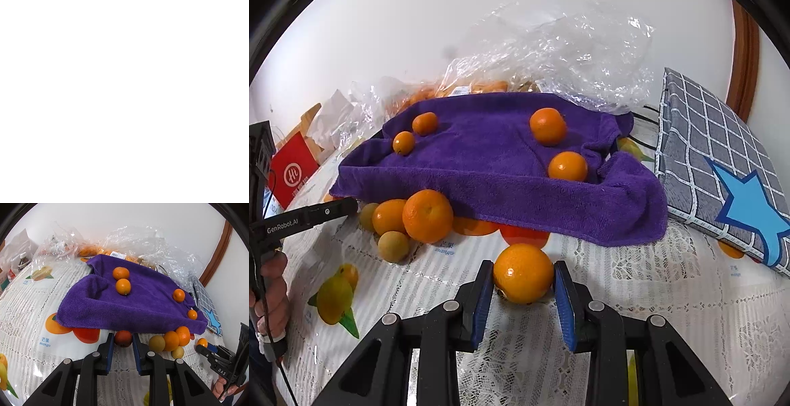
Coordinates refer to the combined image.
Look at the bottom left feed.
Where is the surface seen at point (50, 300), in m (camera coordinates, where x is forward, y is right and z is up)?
(0.131, -0.127, 0.020)

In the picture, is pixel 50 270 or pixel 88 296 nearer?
pixel 88 296

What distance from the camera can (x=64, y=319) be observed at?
113mm

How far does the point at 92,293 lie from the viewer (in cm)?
14.4

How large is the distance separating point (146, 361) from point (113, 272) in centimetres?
20.5

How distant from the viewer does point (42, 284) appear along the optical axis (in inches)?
5.67

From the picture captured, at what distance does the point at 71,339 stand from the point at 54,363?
4.0cm

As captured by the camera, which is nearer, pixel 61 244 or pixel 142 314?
pixel 142 314

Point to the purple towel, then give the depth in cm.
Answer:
(140, 310), 13.4 cm

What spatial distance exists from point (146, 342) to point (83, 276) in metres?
0.199

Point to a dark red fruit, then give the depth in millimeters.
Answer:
(123, 338), 111 millimeters

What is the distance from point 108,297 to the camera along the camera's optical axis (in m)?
0.179

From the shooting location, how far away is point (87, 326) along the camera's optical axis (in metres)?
0.125

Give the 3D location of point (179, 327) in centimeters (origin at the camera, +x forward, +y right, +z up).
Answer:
(16.5, 11.3, -3.1)

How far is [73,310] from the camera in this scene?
11.6cm

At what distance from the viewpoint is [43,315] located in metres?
0.110

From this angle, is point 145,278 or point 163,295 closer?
point 163,295

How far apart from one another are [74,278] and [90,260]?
75 millimetres

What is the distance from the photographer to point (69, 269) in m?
0.208
